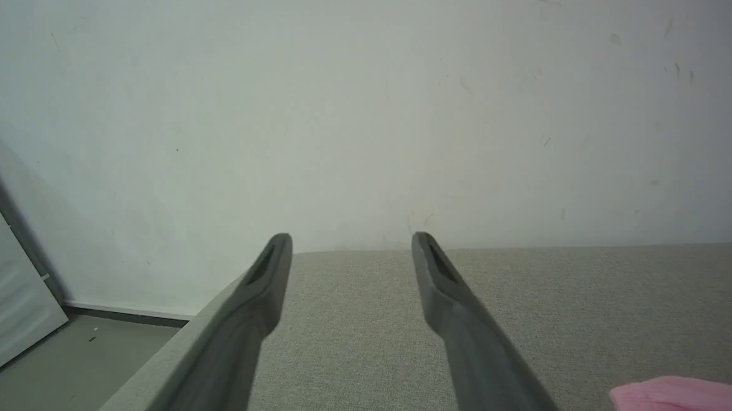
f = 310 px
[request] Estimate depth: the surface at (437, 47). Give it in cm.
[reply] 46.0 cm
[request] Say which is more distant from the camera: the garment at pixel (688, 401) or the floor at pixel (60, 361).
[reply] The floor
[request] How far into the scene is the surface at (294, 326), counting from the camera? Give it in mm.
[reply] 355 mm
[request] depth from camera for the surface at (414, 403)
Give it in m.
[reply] 0.238 m
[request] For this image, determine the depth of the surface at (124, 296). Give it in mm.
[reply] 1024 mm
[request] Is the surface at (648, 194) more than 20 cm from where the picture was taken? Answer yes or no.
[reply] Yes
